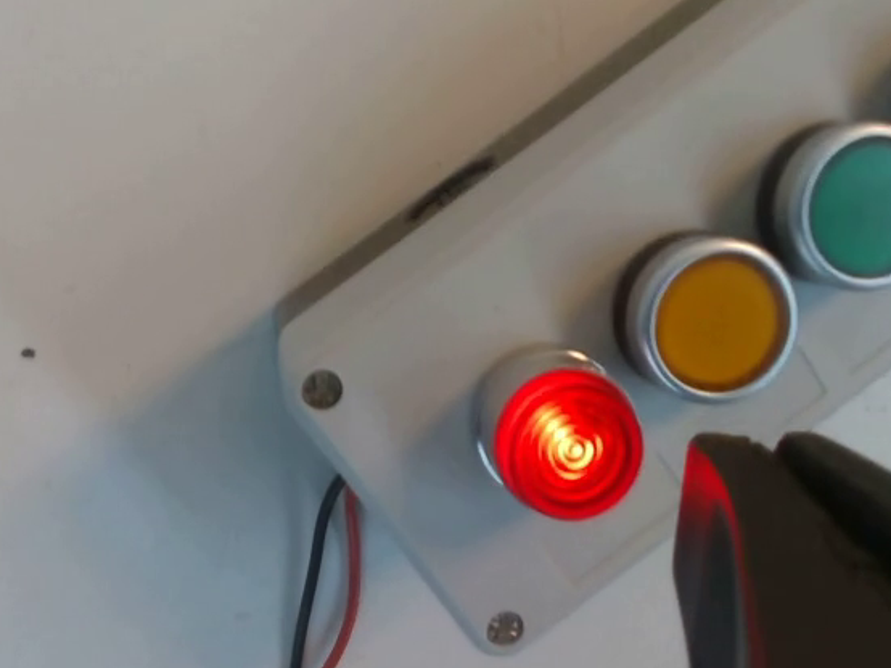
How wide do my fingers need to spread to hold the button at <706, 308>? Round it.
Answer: 3 cm
